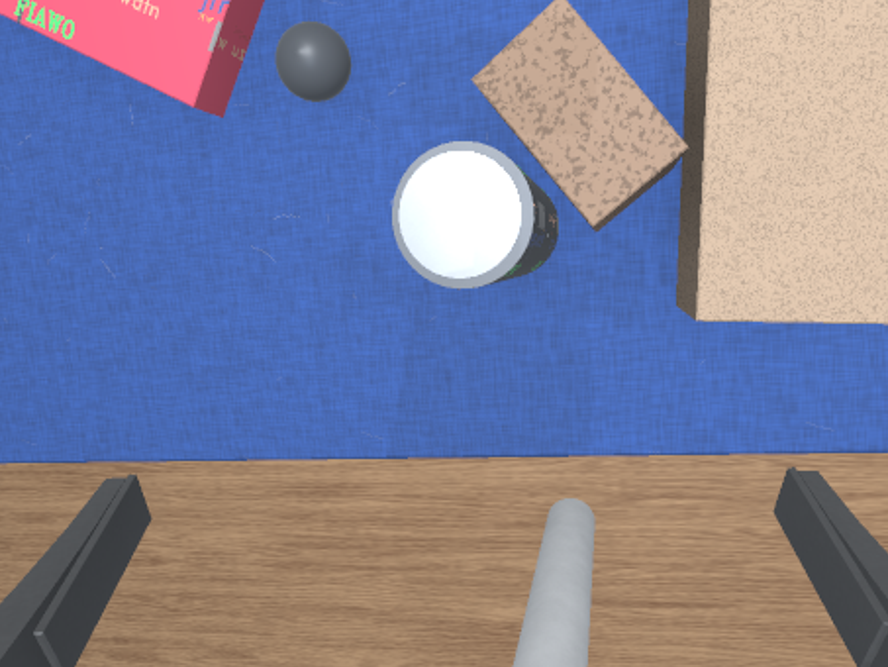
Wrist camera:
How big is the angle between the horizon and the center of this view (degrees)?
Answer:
75
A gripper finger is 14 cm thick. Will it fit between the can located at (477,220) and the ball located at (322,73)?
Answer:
no
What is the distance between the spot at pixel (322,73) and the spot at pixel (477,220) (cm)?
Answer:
16
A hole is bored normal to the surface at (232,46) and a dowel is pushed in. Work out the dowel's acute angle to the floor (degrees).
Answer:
0
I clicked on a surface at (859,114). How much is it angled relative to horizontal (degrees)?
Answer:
0
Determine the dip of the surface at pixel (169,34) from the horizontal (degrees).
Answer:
0
